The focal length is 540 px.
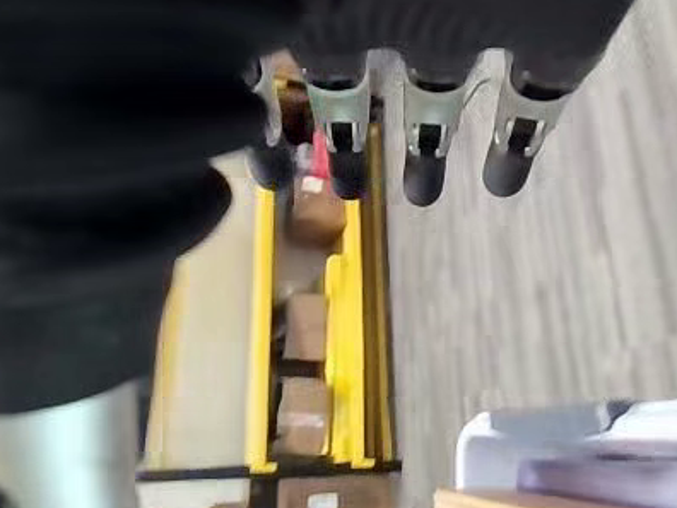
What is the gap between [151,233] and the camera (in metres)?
0.073

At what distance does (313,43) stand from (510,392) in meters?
1.410

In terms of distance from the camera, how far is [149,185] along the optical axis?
0.070 m

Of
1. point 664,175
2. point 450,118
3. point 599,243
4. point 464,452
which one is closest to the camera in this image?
point 450,118

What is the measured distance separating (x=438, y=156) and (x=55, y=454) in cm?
14.9

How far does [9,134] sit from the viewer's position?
0.058m

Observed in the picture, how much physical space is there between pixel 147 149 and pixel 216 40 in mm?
15

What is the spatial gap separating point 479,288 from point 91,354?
1.557 metres

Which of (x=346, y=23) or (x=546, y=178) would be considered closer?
(x=346, y=23)

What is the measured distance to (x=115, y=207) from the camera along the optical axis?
6.9 centimetres

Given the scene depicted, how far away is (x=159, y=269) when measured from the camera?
0.262ft

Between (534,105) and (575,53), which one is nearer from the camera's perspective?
(575,53)

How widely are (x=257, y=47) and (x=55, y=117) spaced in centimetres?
2.5

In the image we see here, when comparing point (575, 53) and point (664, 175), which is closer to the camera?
point (575, 53)

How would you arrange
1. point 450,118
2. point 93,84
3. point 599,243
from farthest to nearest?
point 599,243 > point 450,118 > point 93,84

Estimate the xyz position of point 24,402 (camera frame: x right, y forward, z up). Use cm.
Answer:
(-4.7, 8.2, -2.2)

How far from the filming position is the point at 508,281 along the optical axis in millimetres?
1425

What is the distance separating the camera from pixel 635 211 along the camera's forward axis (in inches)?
40.26

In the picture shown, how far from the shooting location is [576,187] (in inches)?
46.81

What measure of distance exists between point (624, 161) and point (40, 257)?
3.842ft

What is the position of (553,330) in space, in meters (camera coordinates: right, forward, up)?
(0.493, 1.225, -0.177)

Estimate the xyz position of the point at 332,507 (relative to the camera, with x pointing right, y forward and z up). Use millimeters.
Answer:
(-23, 2041, -976)

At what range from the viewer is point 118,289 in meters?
0.077
